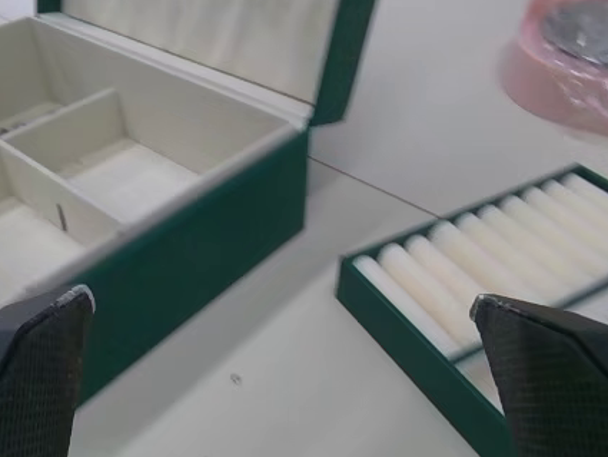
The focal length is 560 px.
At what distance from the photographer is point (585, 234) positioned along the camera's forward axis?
26.9 cm

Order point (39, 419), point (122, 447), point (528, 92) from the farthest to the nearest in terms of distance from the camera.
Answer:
point (528, 92), point (122, 447), point (39, 419)

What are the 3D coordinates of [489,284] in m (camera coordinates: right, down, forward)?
(0.077, 0.024, 0.242)

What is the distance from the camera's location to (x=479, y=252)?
0.254 metres

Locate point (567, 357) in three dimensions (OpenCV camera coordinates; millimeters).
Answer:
(35, 17, 78)

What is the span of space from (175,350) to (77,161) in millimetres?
157

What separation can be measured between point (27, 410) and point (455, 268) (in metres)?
0.206

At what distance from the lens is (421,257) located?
0.252m

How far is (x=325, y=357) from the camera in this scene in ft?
0.759

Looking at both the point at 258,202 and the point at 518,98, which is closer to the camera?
the point at 258,202

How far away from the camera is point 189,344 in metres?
0.233

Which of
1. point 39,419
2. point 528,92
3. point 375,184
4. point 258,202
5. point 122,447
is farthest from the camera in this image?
point 528,92

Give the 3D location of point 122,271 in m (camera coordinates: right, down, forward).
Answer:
(-0.065, 0.015, 0.195)

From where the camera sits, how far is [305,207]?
28.4 centimetres

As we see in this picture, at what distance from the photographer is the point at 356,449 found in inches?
7.85

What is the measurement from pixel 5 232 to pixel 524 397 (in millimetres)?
266

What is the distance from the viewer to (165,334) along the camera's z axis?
0.231 meters

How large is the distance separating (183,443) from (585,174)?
9.58 inches

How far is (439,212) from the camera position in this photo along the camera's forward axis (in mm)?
313

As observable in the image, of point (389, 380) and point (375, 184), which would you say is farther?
point (375, 184)

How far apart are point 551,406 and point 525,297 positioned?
0.163 metres

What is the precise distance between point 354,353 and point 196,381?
2.60 inches

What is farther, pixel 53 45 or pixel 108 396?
pixel 53 45
